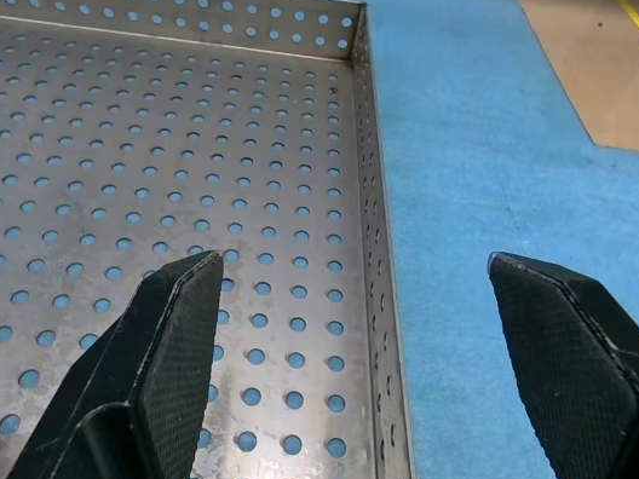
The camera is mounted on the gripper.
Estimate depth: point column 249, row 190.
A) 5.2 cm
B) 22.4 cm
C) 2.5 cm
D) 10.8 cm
B)
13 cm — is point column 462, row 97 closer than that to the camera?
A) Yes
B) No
B)
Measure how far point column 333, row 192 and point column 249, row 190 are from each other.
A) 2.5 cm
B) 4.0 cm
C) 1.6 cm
B)
